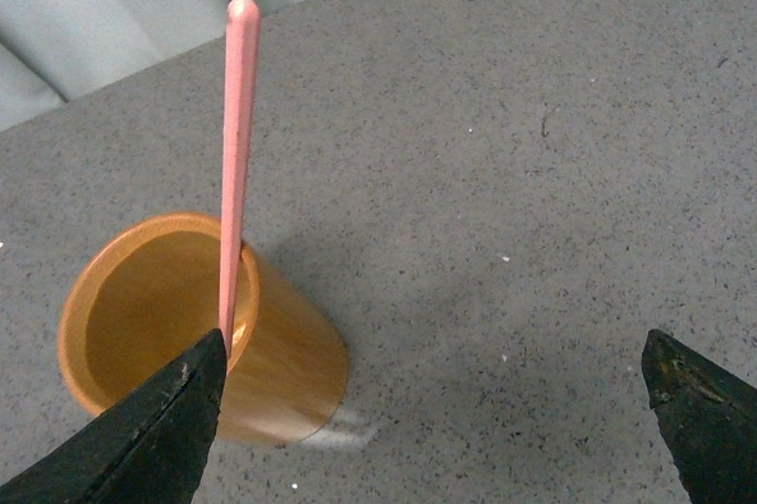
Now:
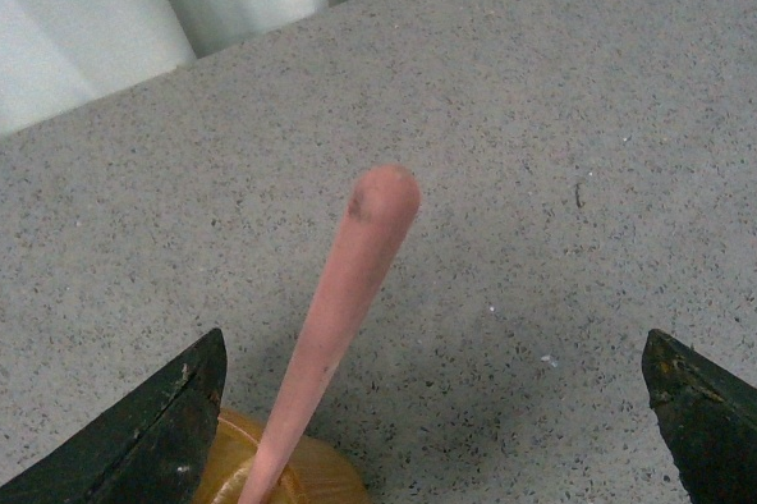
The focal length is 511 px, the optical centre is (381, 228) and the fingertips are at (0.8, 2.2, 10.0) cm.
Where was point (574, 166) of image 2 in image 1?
[544, 103]
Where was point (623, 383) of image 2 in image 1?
[563, 275]
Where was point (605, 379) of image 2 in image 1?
[548, 271]
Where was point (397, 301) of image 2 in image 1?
[382, 209]
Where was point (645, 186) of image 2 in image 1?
[604, 118]
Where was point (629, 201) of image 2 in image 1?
[589, 131]
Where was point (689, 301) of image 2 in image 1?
[631, 211]
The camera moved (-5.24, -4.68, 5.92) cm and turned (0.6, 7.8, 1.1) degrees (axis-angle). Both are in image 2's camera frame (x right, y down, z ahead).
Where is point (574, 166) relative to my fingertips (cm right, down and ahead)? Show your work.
In image 1: (544, 103)
Lens distortion: small
Corrected for the turn = (544, 103) rotated by (-0.6, -7.8, -1.1) degrees = (468, 110)
Shift in x = 468 - 574 = -106 px
Pixels from centre = 468 - 381 = 87 px
Depth = (focal length * move right - pixels from centre * move ahead) / shift = (511 * (-5.24) - 87 * 5.92) / (-106) = (-2677.64 - 515.04) / (-106) = -3192.68 / (-106) = 30.1 cm
Right of the camera = (x - centre x) * depth / focal length = (574 - 381) * 30.1 / 511 = 11.4 cm
Down from the camera = (y - centre y) * depth / focal length = (166 - 228) * 30.1 / 511 = -3.7 cm
Offset = (right, down, depth) - fingertips = (11.4, -3.7, 30.1) - (0.8, 2.2, 10.0) = (10.6, -5.9, 20.1) cm
Between the fingers? no
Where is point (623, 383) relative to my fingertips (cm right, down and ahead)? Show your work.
In image 1: (563, 275)
Lens distortion: small
Corrected for the turn = (563, 275) rotated by (-0.6, -7.8, -1.1) degrees = (489, 276)
Shift in x = 489 - 623 = -134 px
Pixels from centre = 489 - 381 = 108 px
Depth = (focal length * move right - pixels from centre * move ahead) / shift = (511 * (-5.24) - 108 * 5.92) / (-134) = (-2677.64 - 639.36) / (-134) = -3317 / (-134) = 24.8 cm
Right of the camera = (x - centre x) * depth / focal length = (623 - 381) * 24.8 / 511 = 11.7 cm
Down from the camera = (y - centre y) * depth / focal length = (383 - 228) * 24.8 / 511 = 7.5 cm
Offset = (right, down, depth) - fingertips = (11.7, 7.5, 24.8) - (0.8, 2.2, 10.0) = (10.9, 5.3, 14.8) cm
Between the fingers? no
